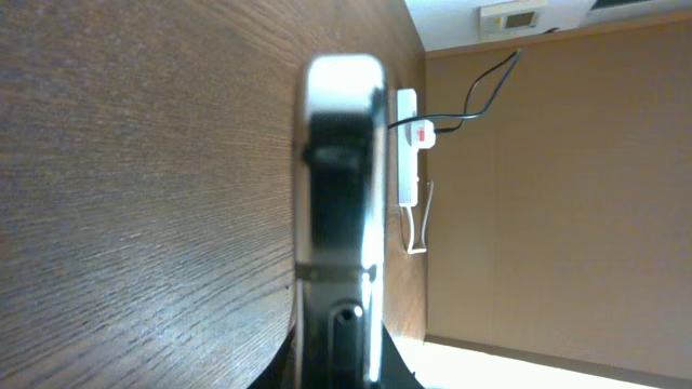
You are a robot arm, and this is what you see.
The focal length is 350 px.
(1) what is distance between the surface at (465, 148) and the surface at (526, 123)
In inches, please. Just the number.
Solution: 6
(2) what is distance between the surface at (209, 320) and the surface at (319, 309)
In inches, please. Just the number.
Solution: 6
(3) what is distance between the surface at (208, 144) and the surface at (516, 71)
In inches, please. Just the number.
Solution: 37
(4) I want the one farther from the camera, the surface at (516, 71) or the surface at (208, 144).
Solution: surface at (516, 71)
